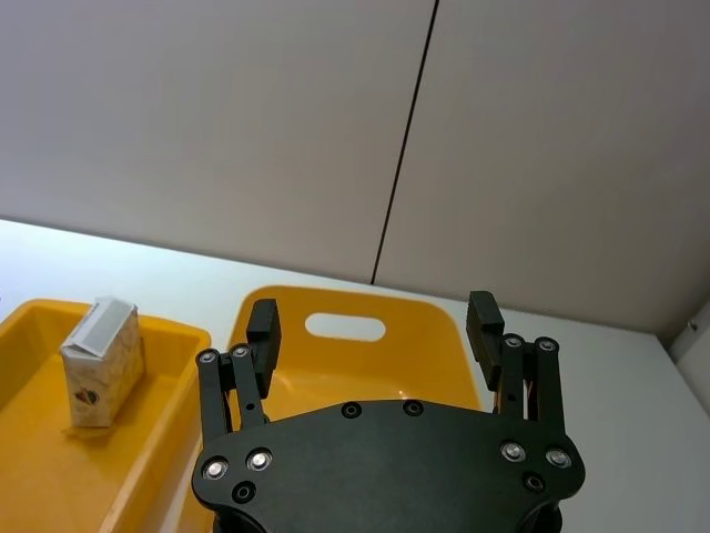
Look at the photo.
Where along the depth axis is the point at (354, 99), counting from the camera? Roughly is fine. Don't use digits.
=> forty-seven centimetres
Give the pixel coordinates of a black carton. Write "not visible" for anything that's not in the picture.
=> not visible
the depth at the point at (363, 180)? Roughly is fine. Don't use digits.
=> fifty-three centimetres
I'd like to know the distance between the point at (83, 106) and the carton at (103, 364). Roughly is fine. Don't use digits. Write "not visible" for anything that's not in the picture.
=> thirty-four centimetres
